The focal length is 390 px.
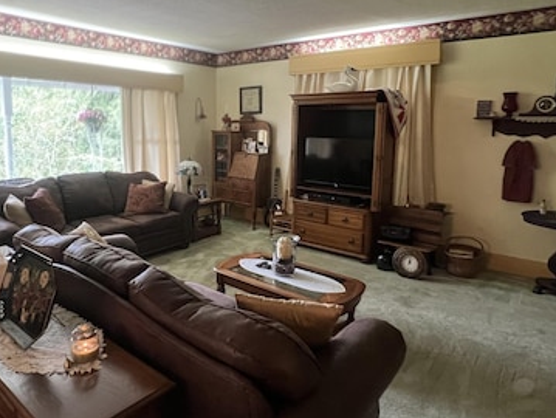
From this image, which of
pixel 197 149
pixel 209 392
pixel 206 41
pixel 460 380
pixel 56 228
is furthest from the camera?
pixel 197 149

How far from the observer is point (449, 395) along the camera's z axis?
7.58 ft

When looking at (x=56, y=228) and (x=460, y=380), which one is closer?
(x=460, y=380)

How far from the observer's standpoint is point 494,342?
9.44ft

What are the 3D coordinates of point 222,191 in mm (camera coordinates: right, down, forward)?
(-853, -287, 5650)

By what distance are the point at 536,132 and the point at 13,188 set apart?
195 inches

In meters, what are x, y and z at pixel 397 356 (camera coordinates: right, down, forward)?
(0.46, 0.58, 1.71)

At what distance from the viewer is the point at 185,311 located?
1.32 metres

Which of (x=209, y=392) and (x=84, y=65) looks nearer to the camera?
(x=209, y=392)

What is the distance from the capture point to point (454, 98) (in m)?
4.15

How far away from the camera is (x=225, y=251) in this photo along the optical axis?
4.40 meters

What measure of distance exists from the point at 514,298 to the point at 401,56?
2515 millimetres

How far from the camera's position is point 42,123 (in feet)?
13.3

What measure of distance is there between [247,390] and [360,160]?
3.52 metres

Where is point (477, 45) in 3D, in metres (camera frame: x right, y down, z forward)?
(1.93, -1.63, 3.95)

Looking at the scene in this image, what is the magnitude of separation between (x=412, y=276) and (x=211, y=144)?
340 centimetres

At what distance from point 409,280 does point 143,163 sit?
340 cm

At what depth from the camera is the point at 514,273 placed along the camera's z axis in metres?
4.18

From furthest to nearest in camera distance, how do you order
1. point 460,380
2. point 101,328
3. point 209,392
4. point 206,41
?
point 206,41 > point 460,380 > point 101,328 > point 209,392

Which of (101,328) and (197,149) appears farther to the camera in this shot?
(197,149)

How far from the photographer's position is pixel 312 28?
4.22 m

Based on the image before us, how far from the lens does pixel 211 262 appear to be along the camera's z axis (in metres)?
4.06

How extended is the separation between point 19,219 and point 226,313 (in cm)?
281
